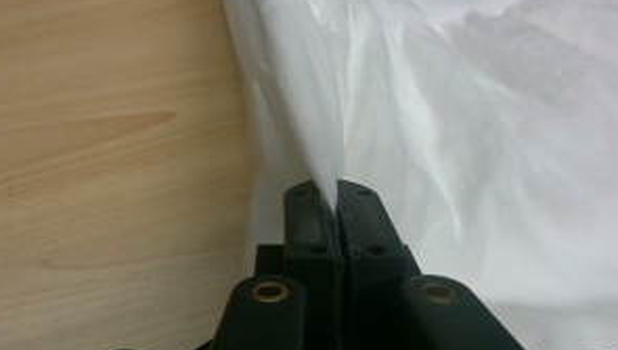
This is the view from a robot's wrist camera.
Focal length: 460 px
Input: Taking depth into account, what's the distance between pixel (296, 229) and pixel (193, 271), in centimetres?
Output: Approx. 7.4 cm
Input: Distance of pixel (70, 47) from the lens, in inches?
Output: Approx. 7.9 in
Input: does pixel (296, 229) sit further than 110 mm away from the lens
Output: No
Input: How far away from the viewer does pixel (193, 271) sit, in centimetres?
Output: Approx. 14.9 cm
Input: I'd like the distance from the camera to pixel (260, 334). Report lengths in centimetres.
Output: Approx. 6.2 cm
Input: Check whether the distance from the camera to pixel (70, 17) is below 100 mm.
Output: No
